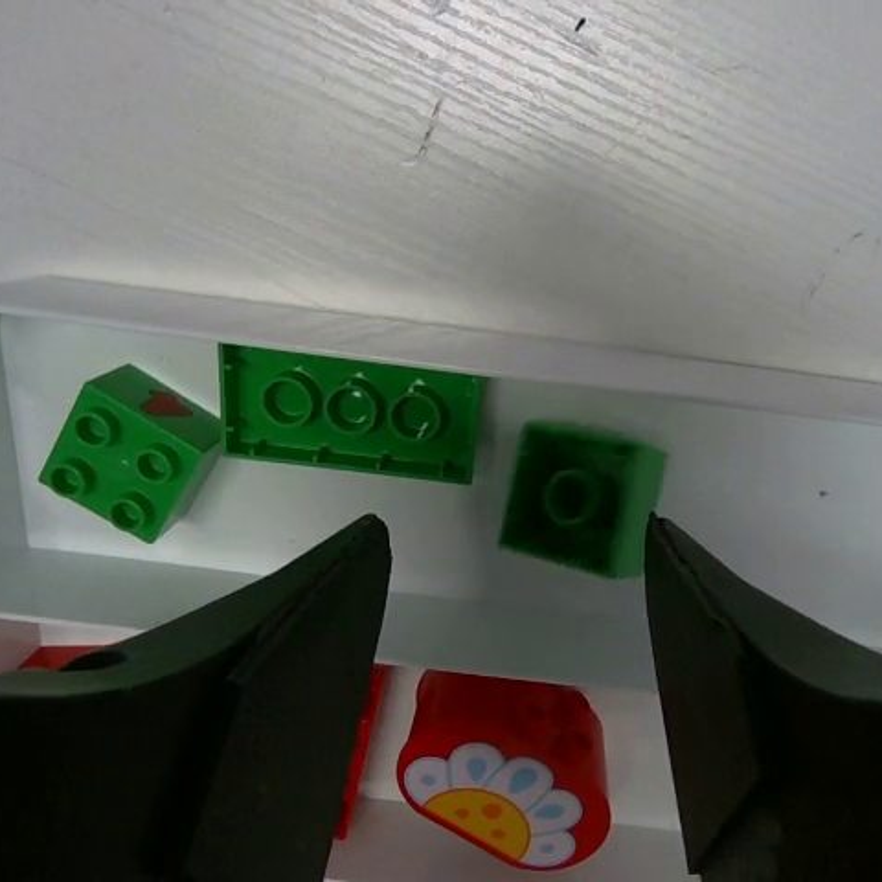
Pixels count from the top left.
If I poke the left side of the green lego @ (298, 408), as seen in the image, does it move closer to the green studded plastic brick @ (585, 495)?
Yes.
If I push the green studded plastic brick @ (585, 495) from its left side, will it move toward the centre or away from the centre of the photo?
Away from the centre.
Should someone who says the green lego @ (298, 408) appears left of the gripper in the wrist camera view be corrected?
No.
